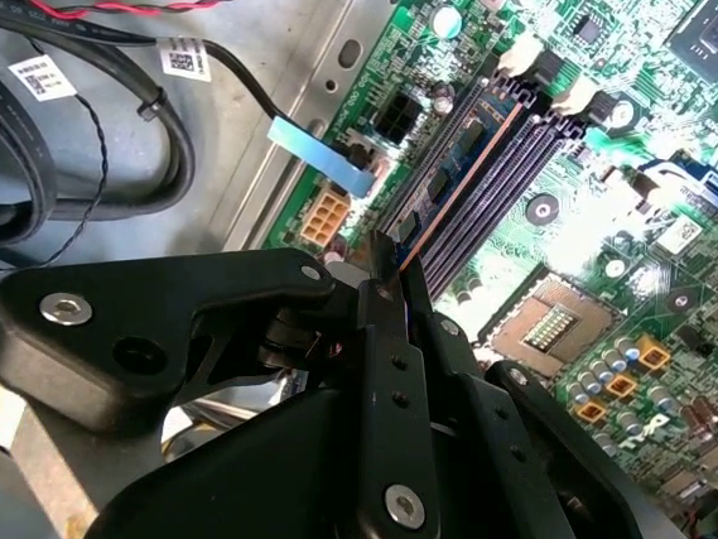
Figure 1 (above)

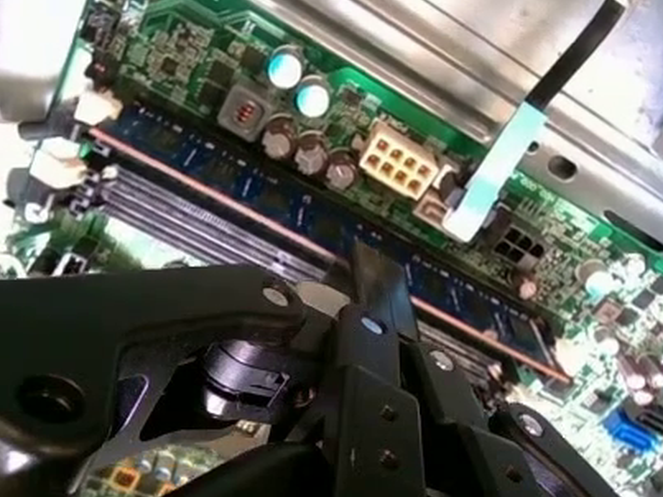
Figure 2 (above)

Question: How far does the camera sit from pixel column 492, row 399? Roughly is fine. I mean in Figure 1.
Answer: 94 mm.

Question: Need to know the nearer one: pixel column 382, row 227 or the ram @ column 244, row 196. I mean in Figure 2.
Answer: The ram @ column 244, row 196.

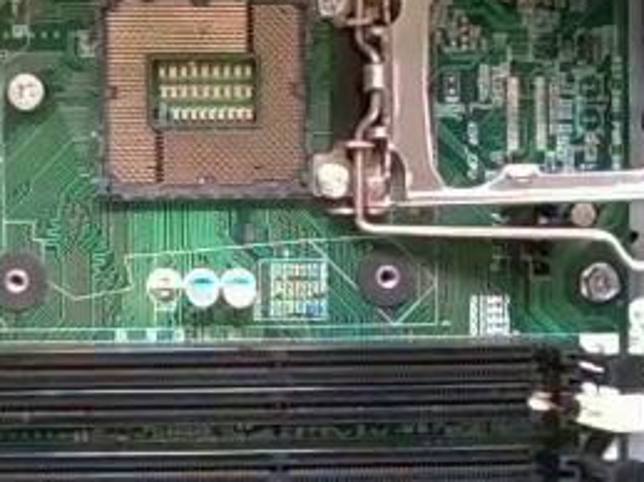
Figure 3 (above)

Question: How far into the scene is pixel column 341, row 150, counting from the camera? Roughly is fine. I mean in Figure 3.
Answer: 201 mm.

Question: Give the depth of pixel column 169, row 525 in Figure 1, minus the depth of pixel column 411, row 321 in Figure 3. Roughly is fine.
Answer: -151 mm.

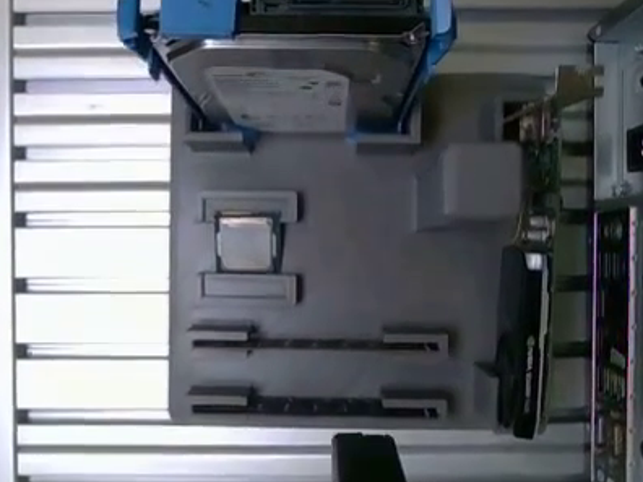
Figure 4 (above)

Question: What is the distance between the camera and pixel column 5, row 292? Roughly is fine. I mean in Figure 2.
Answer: 80 mm.

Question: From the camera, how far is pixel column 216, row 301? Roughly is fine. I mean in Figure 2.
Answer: 102 mm.

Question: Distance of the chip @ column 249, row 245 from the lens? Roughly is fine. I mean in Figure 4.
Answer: 364 mm.

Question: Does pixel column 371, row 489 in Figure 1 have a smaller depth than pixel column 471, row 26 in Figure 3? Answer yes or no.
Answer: Yes.

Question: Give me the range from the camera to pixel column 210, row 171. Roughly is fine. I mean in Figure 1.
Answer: 189 mm.

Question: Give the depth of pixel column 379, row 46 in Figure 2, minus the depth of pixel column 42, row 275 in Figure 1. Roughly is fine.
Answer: 104 mm.

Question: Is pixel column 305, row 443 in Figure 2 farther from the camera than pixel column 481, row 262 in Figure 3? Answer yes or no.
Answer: No.

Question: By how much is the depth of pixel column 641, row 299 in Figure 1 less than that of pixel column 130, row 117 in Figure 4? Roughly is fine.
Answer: 180 mm.

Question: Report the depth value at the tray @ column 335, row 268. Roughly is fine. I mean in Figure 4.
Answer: 371 mm.

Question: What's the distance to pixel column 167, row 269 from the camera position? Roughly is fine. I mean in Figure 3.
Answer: 197 mm.

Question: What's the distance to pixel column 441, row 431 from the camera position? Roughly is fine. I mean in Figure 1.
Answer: 90 mm.

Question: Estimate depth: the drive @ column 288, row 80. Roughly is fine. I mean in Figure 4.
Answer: 265 mm.

